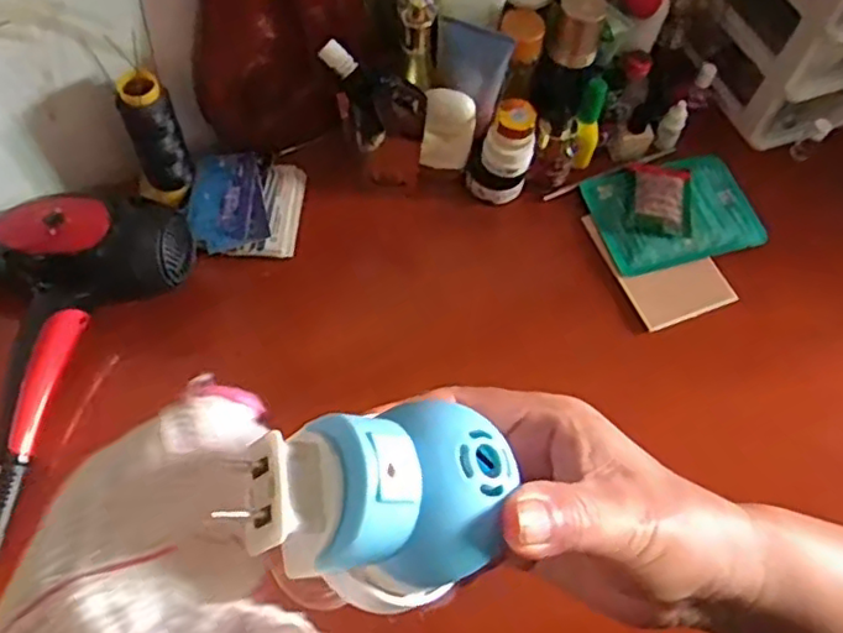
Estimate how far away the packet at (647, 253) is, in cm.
65.1
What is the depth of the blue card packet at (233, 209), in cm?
62.1
